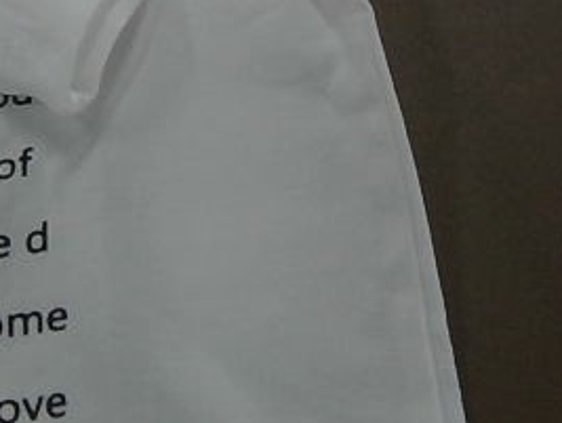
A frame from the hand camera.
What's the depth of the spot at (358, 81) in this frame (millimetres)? approx. 277 mm
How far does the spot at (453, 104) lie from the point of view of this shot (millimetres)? approx. 274 mm
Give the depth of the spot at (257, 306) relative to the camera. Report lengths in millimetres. approx. 265 mm
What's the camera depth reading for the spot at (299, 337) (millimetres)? approx. 262 mm
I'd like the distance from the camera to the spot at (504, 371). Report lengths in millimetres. approx. 255 mm
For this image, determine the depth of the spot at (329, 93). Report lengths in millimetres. approx. 278 mm
